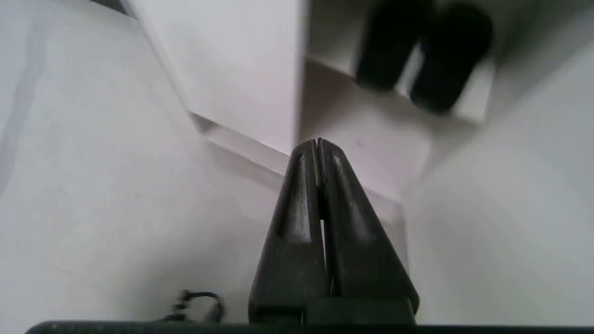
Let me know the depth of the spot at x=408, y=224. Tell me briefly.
About 70.0 cm.
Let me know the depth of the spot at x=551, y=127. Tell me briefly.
About 33.6 cm.
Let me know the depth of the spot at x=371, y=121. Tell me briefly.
About 67.9 cm.
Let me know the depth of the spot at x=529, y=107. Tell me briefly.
About 36.9 cm.
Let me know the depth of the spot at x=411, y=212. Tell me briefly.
About 68.1 cm.
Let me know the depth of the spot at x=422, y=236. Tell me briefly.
About 62.1 cm.
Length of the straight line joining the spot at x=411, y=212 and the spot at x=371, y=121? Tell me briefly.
The distance is about 22.8 cm.
